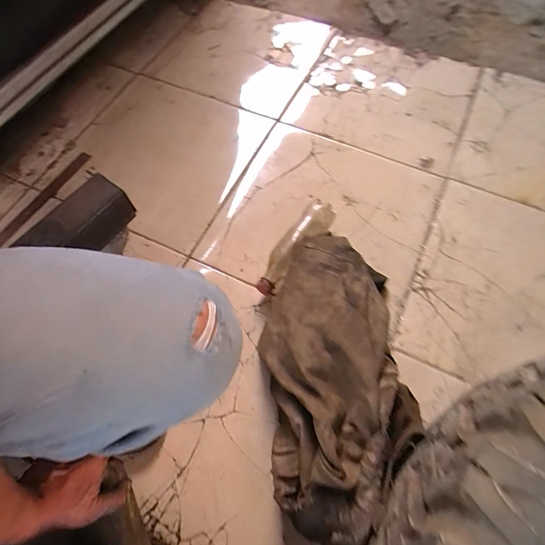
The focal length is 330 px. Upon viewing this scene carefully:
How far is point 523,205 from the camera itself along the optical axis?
678mm

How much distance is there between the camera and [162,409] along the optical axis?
0.674 ft

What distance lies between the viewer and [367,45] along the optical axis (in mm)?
894

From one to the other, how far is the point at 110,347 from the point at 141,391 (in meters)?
0.033

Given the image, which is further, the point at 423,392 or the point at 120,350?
the point at 423,392

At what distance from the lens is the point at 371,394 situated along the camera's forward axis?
1.466 feet

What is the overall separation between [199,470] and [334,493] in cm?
20.4

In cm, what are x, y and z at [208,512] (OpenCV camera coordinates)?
(-9.2, 34.2, 46.7)

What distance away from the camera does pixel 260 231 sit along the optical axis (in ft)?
2.113

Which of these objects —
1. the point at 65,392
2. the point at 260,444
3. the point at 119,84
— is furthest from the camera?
the point at 119,84

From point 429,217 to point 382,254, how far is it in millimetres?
129

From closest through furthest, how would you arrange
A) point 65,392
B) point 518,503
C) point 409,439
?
point 65,392, point 518,503, point 409,439

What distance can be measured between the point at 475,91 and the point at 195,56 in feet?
2.494

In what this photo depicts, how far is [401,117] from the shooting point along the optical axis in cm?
80.1

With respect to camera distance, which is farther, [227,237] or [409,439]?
[227,237]

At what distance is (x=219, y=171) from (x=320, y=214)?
27.0cm

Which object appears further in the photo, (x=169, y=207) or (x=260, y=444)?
(x=169, y=207)

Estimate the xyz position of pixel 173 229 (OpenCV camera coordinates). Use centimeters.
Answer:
(-20.0, -8.6, 66.1)

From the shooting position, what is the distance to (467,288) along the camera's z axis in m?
0.602

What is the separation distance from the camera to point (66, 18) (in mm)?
866

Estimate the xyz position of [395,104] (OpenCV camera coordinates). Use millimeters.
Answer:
(311, -423, 825)

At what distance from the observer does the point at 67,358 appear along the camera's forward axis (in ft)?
0.666

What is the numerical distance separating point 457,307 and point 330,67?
739 millimetres
